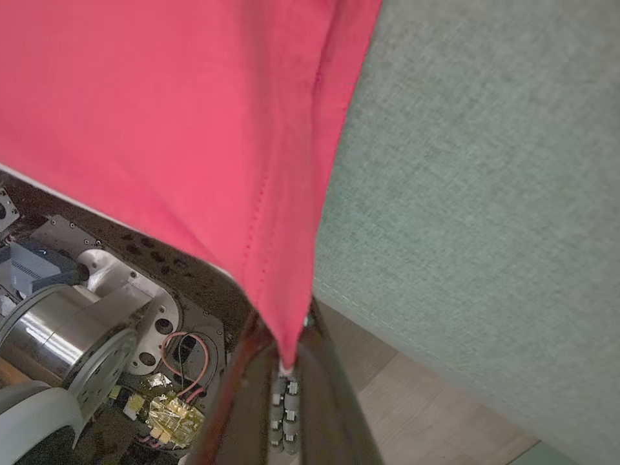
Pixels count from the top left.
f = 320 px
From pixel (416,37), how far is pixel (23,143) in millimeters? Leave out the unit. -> 208
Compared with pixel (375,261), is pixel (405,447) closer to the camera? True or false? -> False.
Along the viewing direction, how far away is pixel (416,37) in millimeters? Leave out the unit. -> 143
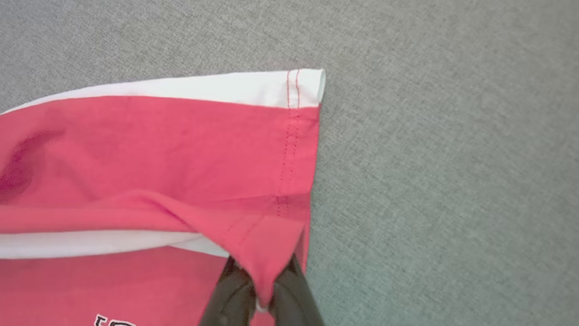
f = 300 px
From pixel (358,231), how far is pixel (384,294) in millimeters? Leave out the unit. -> 37
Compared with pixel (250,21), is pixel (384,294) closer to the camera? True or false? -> True.
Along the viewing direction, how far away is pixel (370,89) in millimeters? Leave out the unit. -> 190
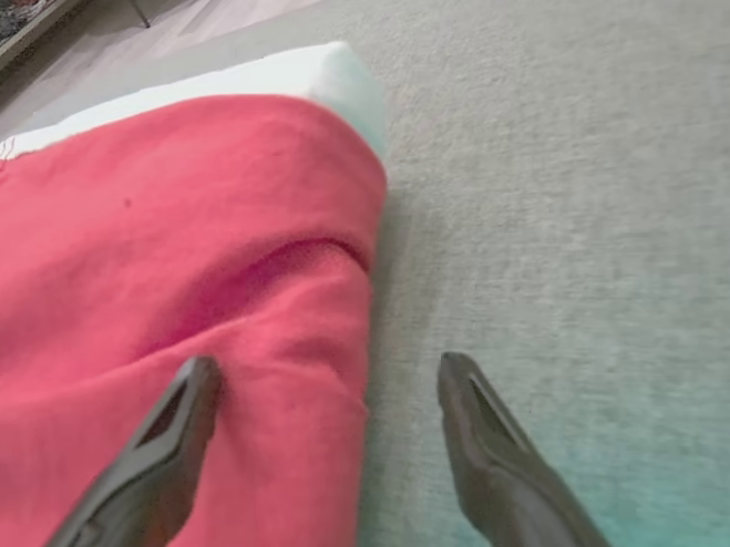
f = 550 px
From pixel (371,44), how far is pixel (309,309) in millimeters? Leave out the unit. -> 178
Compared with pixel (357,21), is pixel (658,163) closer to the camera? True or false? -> True.
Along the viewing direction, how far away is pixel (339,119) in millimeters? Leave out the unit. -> 131
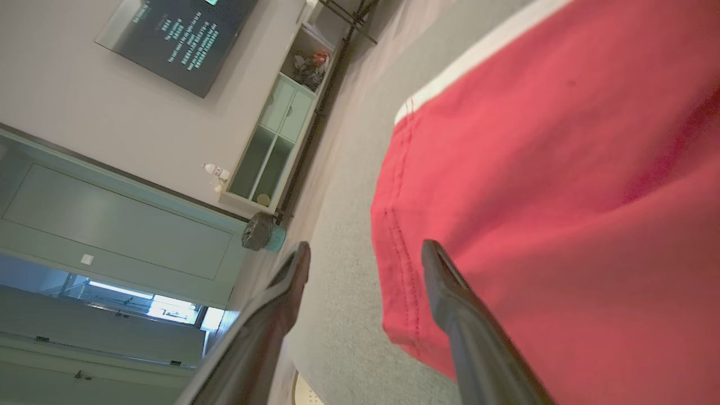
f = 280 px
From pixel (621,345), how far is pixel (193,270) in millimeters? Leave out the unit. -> 3608
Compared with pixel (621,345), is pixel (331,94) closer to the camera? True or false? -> False.
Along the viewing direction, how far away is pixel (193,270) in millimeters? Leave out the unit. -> 3079
